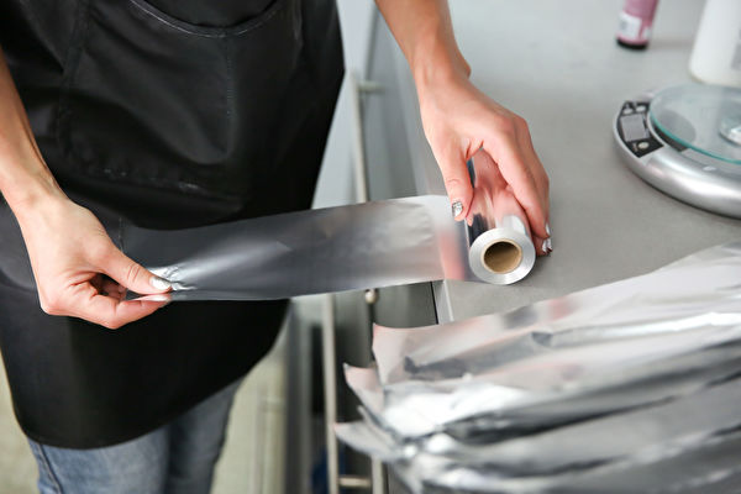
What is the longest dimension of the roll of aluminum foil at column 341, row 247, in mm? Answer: 350 millimeters.
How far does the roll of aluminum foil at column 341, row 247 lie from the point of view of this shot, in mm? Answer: 981 millimeters.
